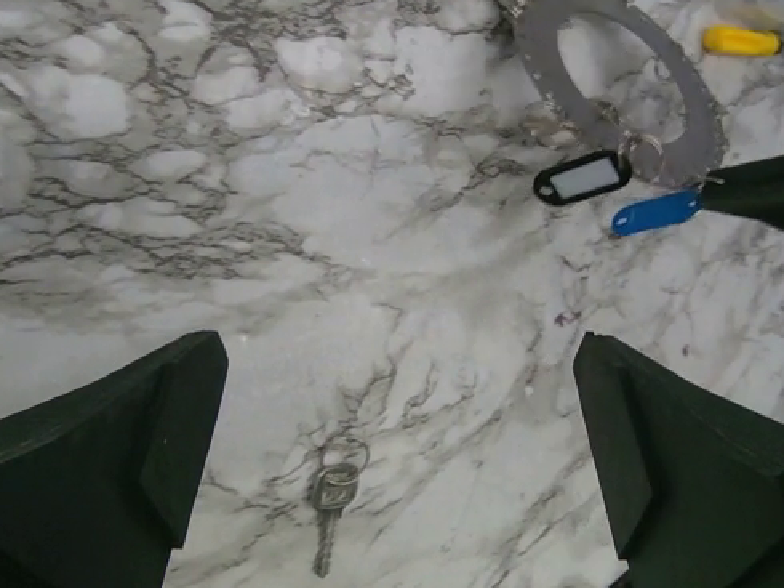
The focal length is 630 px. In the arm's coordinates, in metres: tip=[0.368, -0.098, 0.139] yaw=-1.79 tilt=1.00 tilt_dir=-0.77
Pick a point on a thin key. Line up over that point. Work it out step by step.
Thin key: pixel (335, 489)
Going straight down, the gripper lands at: (212, 299)
Offset right in the picture: about 0.053 m
Offset up in the picture: about -0.093 m
Picture right, in the arm's axes = (cos(yaw), sin(yaw)) = (cos(-1.79), sin(-1.79)) = (-0.217, -0.976)
Picture up, in the arm's axes = (-sin(yaw), cos(yaw)) = (0.976, -0.217)
Move = offset right * picture right + offset up * picture up = 0.053 * (-0.217, -0.976) + (-0.093) * (0.976, -0.217) = (-0.102, -0.032) m
Goal = tip + move = (0.368, -0.098) + (-0.102, -0.032) = (0.266, -0.130) m
Length of the move = sqrt((-0.102)^2 + (-0.032)^2) = 0.107 m
Already lined up (within 0.02 m)? 0.107 >= 0.02, so no
